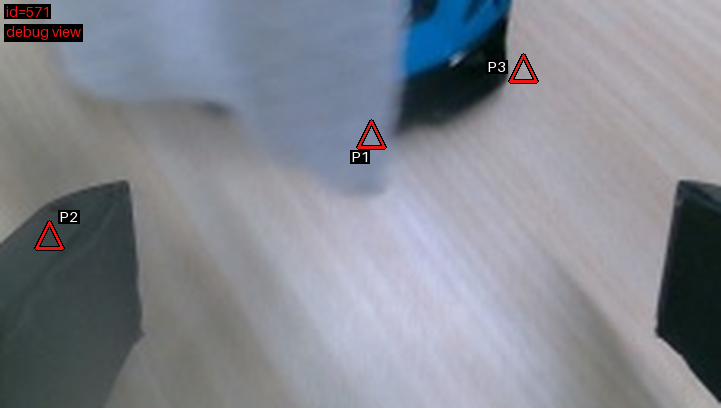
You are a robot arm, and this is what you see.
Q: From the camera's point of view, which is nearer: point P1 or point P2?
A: point P2
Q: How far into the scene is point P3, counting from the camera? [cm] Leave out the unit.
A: 14.2
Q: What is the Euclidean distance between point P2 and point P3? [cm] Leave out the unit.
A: 10.1
